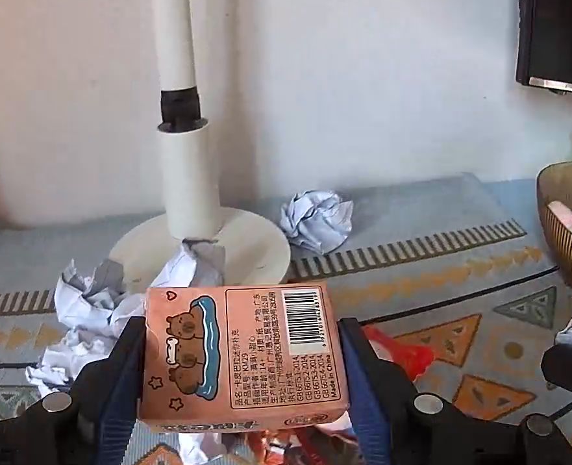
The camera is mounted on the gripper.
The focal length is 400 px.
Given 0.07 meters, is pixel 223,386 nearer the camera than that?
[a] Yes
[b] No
[b] No
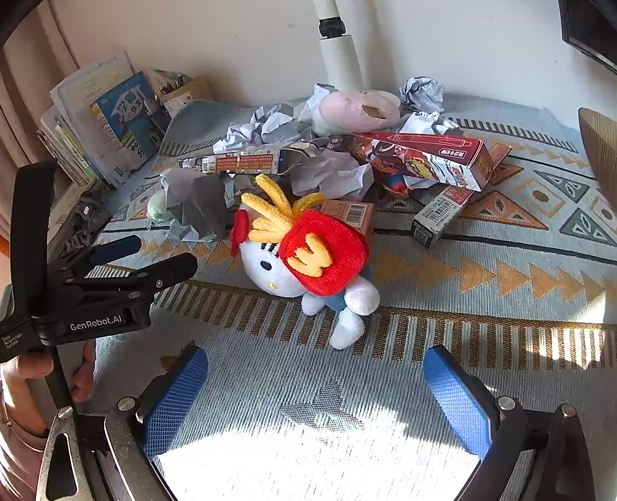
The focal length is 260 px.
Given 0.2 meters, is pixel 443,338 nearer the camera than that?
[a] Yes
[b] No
[a] Yes
